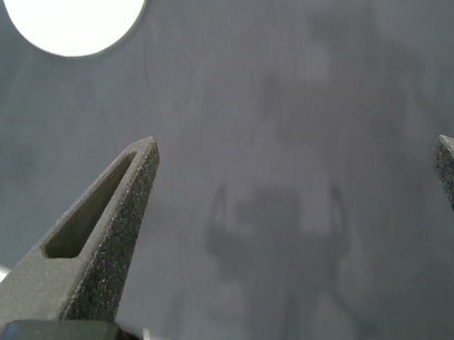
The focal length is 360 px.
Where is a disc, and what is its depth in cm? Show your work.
Pixel: (68, 25)
Edge pixels: (7, 10), (141, 10)
Size in pixels = 141 - 7 = 134 px
Real size ~ 12.5 cm
Distance from the camera = focal length * real size / size in pixels = 360 * 12.5 / 134 = 33.6 cm
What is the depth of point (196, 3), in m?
0.34
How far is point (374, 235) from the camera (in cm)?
33.1
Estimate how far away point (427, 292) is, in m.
0.33
